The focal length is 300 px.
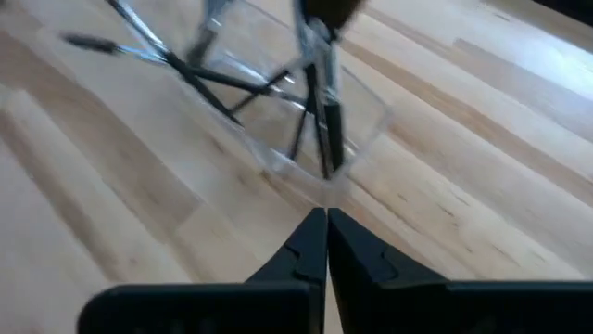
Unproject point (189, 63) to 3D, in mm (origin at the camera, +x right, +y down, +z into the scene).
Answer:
(-91, -84, 242)

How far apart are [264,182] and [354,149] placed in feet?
0.244

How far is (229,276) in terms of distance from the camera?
8.44 inches

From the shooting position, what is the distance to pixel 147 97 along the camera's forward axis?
0.892 feet

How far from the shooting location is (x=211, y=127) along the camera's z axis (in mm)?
255

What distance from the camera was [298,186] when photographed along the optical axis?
0.756 feet

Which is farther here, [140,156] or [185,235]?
[140,156]

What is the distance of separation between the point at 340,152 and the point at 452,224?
0.096 meters

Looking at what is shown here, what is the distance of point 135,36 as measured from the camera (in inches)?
11.73

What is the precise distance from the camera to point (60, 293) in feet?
0.730

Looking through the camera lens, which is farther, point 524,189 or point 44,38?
point 44,38

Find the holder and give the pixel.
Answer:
(306,121)

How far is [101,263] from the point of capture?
0.227m

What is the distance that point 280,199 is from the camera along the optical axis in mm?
229

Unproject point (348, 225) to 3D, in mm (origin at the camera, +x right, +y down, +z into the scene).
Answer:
(14, 17, 88)

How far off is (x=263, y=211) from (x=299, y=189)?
32 millimetres

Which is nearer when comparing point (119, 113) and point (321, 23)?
point (321, 23)

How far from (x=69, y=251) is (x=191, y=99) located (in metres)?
0.155
